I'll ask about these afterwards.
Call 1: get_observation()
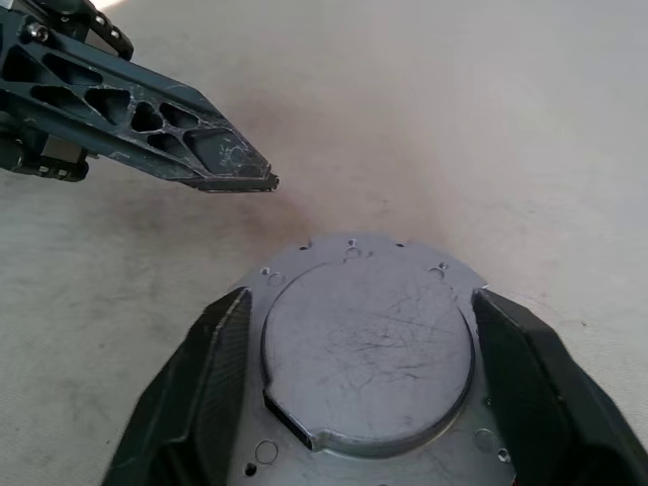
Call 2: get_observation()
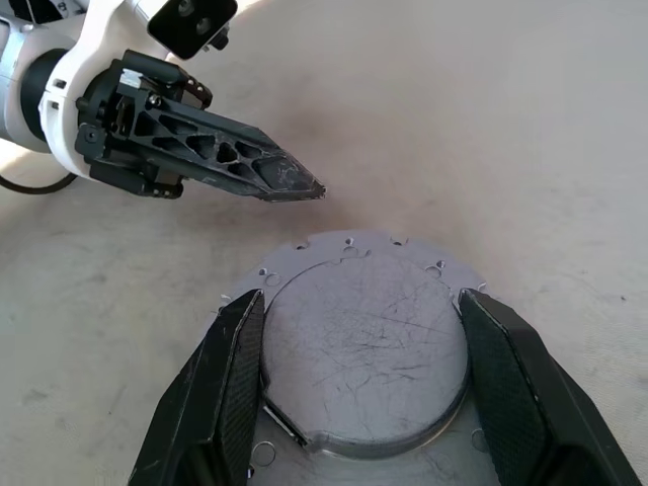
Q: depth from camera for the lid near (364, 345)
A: about 9.7 centimeters
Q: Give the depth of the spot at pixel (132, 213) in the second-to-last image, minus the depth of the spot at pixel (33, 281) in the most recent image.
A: -3.7 centimeters
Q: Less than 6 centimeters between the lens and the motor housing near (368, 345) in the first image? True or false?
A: false
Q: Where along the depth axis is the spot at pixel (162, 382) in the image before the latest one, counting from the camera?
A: about 7.0 centimeters
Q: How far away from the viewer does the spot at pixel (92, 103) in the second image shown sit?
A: about 16.1 centimeters
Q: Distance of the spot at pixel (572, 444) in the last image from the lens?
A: about 6.0 centimeters
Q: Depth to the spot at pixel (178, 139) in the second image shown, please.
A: about 16.1 centimeters
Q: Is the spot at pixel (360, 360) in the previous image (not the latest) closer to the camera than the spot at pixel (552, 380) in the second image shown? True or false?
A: false
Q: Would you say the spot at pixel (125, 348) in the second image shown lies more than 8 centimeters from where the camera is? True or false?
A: true
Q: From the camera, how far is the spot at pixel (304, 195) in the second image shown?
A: about 17.4 centimeters
